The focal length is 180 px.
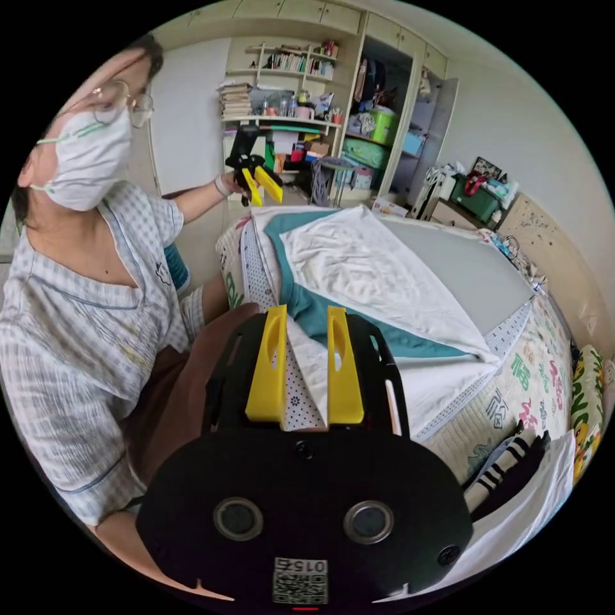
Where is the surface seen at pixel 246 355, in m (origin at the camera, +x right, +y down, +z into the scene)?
(-0.028, 0.022, 0.081)

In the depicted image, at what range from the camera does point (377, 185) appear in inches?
96.49

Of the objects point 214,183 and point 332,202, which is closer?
point 214,183

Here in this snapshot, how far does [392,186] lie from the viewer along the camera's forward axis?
2.62 meters

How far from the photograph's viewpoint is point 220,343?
296 millimetres

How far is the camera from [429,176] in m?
1.67

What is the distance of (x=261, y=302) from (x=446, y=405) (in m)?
0.39

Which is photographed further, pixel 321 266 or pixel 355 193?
pixel 355 193

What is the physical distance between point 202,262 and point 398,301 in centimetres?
142.0

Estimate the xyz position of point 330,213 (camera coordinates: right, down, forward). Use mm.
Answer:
(87, -346, 593)

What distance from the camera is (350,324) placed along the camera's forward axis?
9.9cm

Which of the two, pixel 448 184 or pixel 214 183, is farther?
pixel 448 184

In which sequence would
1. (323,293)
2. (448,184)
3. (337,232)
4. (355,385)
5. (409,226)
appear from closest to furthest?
(355,385), (323,293), (337,232), (409,226), (448,184)

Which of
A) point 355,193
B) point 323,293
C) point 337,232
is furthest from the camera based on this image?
point 355,193

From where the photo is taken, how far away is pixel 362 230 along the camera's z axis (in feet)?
1.80

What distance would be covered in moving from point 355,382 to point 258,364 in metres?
0.04

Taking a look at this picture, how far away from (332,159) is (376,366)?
2.33 m

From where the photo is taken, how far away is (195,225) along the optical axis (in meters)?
1.64

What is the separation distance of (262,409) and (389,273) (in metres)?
0.44

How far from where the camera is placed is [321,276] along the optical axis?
37.6 centimetres

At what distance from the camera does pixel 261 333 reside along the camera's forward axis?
93mm

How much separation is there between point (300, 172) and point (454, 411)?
3.10 meters

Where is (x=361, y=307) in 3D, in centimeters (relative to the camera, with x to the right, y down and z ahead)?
(10.7, -0.4, 33.8)
